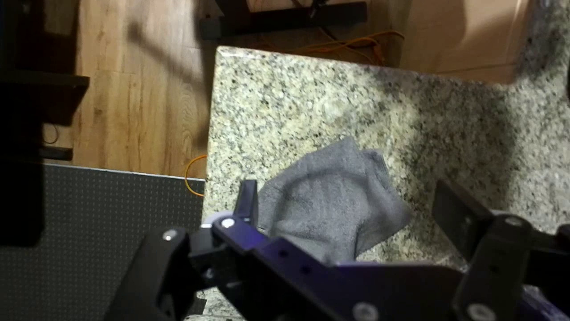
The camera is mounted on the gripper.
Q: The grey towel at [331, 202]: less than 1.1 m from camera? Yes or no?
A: Yes.
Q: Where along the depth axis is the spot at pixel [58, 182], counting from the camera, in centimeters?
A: Around 146.6 cm.
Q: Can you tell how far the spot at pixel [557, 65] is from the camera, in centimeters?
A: Around 60.5 cm.
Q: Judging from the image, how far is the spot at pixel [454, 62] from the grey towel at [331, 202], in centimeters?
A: Around 59.4 cm.
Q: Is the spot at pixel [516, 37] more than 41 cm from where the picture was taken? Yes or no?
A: Yes.
